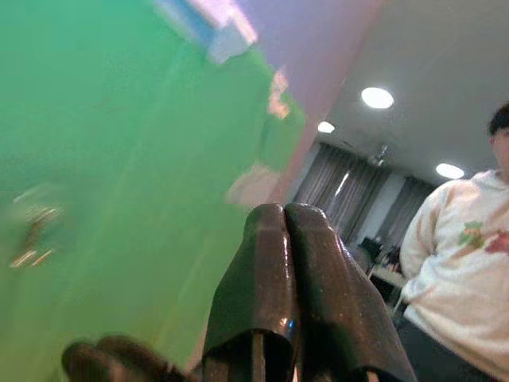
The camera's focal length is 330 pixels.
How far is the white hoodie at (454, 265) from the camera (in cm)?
90.5
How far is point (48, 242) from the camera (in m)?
0.184
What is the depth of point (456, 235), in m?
0.890
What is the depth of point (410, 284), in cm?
97.1
